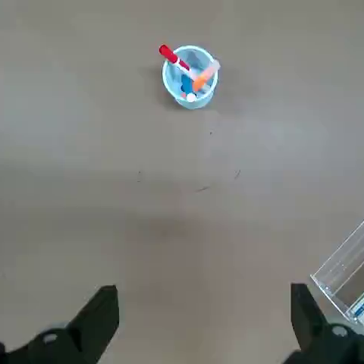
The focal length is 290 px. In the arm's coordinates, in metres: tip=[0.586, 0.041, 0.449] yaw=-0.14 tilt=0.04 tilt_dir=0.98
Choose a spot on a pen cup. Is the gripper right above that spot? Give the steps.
Pen cup: pixel (190, 76)
Spot straight below the gripper: (216, 192)
Gap right in the picture ≈ -0.041 m
Gap up in the picture ≈ 0.210 m
Picture right, in the arm's axes = (cos(yaw), sin(yaw)) = (cos(-0.14), sin(-0.14)) = (0.990, -0.140)
Picture up, in the arm's axes = (-sin(yaw), cos(yaw)) = (0.140, 0.990)
Move = gap right × picture right + gap up × picture up = -0.041 × (0.990, -0.140) + 0.210 × (0.140, 0.990) = (-0.011, 0.214) m
New position = tip + move = (0.586, 0.041) + (-0.011, 0.214) = (0.575, 0.255) m
Distance to move = √((-0.011)² + 0.214²) = 0.214 m
Lined up (within 0.02 m)? 0.214 ≥ 0.02, so no
